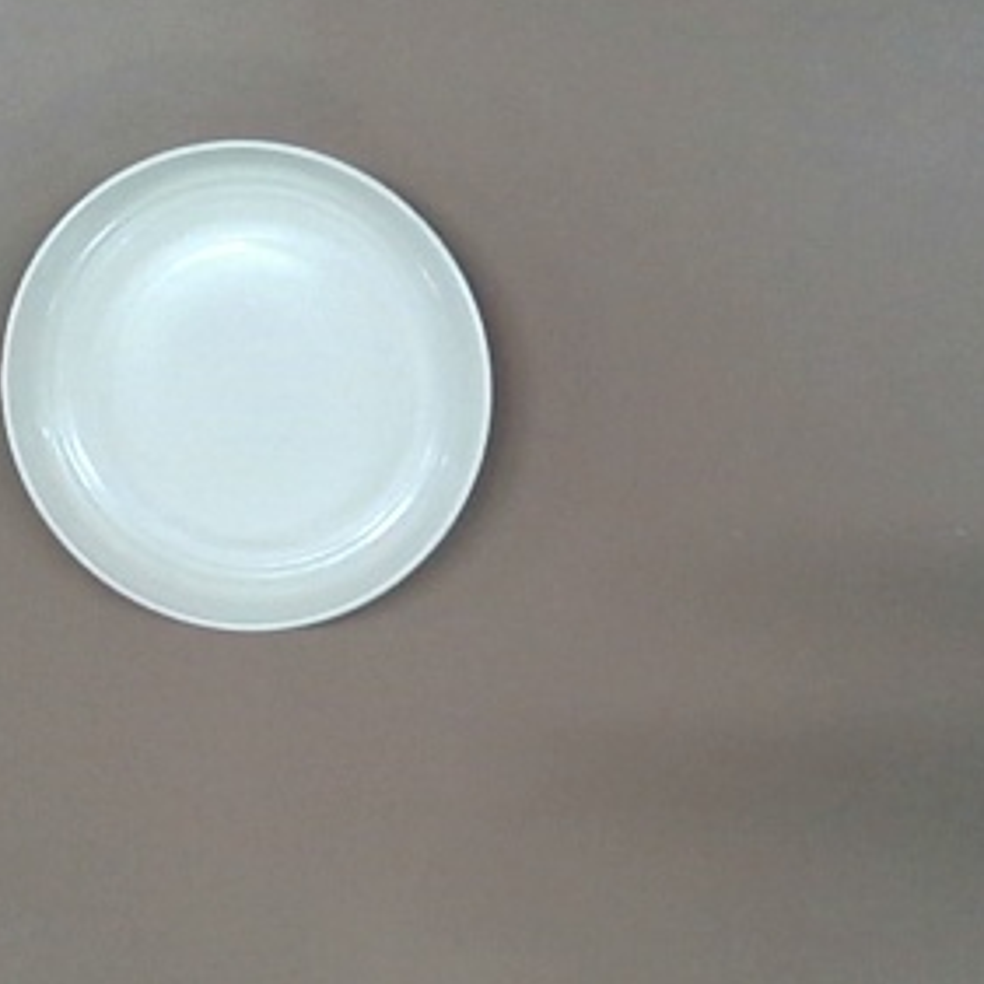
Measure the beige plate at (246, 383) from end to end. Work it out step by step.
Actual span ≈ 20.1 cm
Endpoints: (246, 141), (246, 632)
Apparent span = 632 - 141 = 491 px
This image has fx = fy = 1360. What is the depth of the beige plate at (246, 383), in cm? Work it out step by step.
Distance from the camera = focal length × actual span / apparent span = 1360 × 20.1 / 491 = 55.7 cm
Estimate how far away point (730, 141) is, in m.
0.540
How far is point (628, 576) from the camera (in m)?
0.584
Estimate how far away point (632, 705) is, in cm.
59.8
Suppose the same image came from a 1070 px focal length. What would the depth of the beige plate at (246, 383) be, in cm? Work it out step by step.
Distance from the camera = focal length × actual span / apparent span = 1070 × 20.1 / 491 = 43.8 cm
